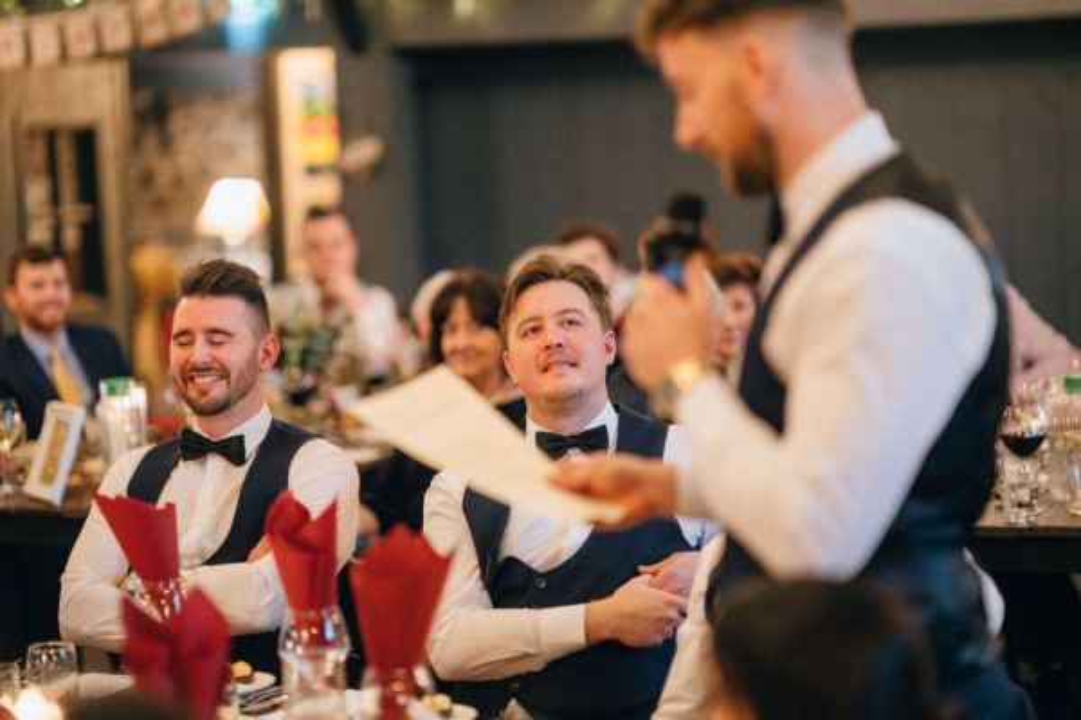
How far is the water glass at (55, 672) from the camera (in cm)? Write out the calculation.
Opposite edges: (60, 640), (60, 703)
Real size: about 10.1 cm
Size in the image = 703 - 640 = 63 px
Focal length: about 2690 px
Distance = focal length * real size / size in the image = 2690 * 10.1 / 63 = 431.3 cm
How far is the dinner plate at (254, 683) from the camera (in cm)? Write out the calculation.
Opposite edges: (235, 688), (275, 676)
Real size: about 6.8 cm
Size in the image = sqrt((275 - 235)^2 + (688 - 676)^2) = 42 px
Distance = focal length * real size / size in the image = 2690 * 6.8 / 42 = 435.5 cm
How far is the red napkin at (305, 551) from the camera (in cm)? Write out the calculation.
Opposite edges: (290, 492), (292, 613)
Real size: about 16.0 cm
Size in the image = sqrt((292 - 290)^2 + (613 - 492)^2) = 121 px
Distance = focal length * real size / size in the image = 2690 * 16.0 / 121 = 355.7 cm
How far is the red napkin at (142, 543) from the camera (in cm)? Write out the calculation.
Opposite edges: (141, 500), (141, 581)
Real size: about 12.1 cm
Size in the image = 581 - 500 = 81 px
Distance = focal length * real size / size in the image = 2690 * 12.1 / 81 = 401.8 cm
